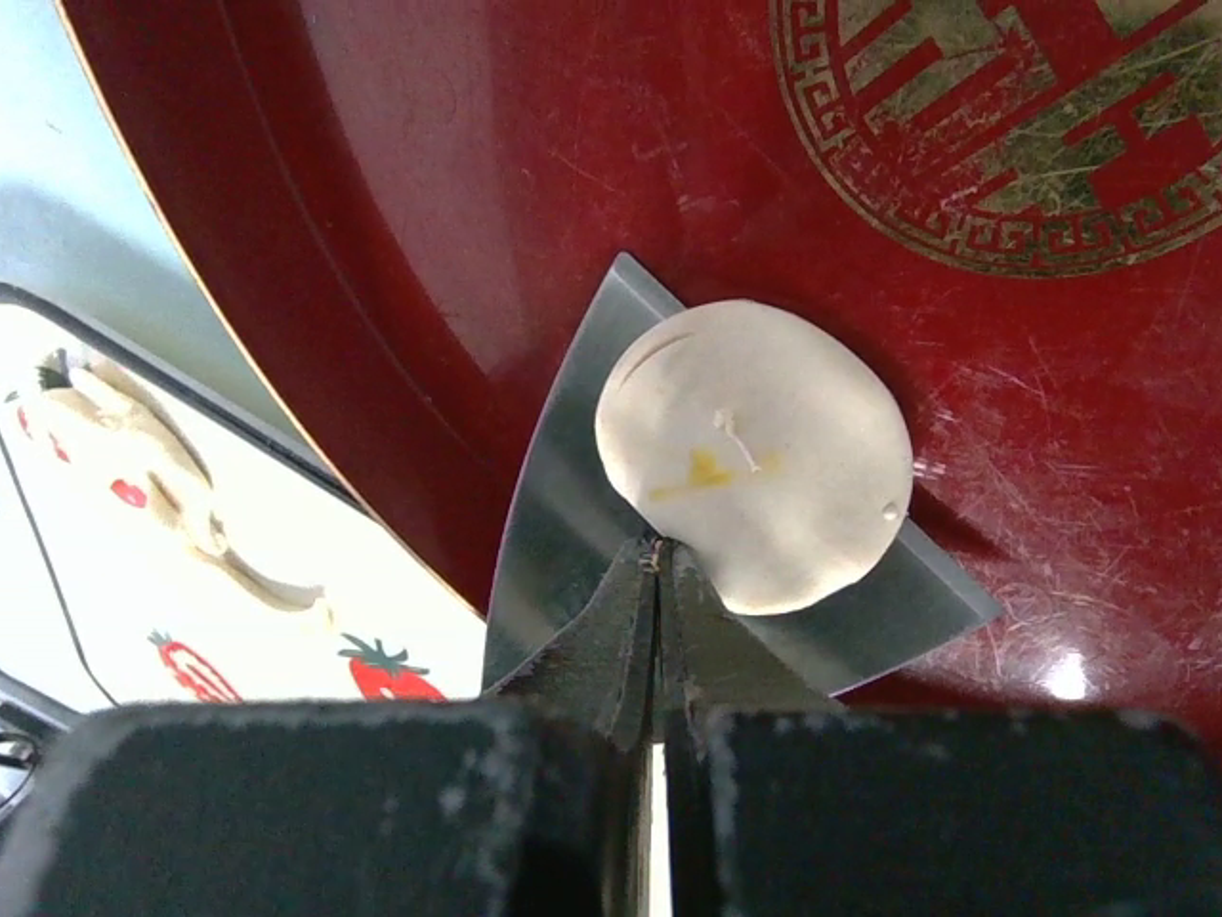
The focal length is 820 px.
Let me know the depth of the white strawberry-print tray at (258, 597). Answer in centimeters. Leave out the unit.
27.8
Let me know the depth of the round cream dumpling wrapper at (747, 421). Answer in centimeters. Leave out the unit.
13.6
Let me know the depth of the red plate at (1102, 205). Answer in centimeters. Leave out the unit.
10.7
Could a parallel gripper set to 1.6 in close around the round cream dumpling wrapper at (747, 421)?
no
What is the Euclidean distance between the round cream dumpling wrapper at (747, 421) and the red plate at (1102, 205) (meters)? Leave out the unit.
0.059
